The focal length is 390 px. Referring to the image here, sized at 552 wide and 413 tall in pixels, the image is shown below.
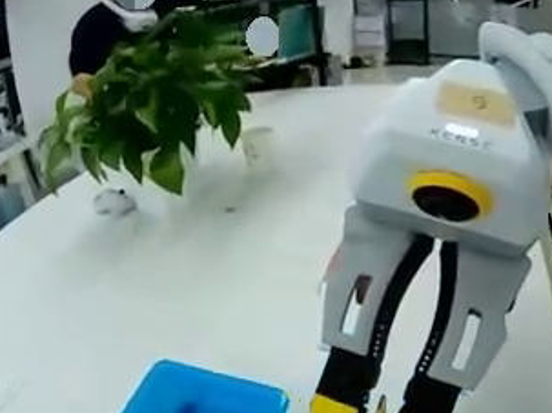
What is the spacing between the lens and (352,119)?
1.11 m

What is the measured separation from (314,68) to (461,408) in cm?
179.6

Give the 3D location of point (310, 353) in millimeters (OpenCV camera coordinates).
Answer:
(30, 139, 345)

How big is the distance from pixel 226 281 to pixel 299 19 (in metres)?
1.53

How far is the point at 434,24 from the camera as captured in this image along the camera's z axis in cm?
557.8

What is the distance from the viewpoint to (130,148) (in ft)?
1.83

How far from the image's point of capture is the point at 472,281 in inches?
5.66

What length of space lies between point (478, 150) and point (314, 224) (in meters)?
0.47

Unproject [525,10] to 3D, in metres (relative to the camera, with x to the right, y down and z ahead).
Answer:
(3.654, -3.342, 4.614)

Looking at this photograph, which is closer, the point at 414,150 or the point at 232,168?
the point at 414,150

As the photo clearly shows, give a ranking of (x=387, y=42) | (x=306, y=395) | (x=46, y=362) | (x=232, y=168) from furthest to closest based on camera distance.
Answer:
1. (x=387, y=42)
2. (x=232, y=168)
3. (x=46, y=362)
4. (x=306, y=395)

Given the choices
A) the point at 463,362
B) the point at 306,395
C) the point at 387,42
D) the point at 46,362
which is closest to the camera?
the point at 463,362

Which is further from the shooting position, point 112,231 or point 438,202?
point 112,231

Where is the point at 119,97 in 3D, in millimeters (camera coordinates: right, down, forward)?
(-247, -171, 547)

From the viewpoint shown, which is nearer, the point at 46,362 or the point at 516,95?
the point at 516,95

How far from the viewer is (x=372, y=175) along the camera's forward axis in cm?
12.9

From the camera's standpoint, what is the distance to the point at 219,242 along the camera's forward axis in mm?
569

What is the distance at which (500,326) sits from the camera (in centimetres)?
13.3

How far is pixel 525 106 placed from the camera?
0.352 feet

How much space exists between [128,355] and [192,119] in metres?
0.36

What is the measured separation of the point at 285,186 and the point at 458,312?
1.903 ft

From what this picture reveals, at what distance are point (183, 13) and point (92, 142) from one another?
0.24 metres

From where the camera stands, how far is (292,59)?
68.63 inches
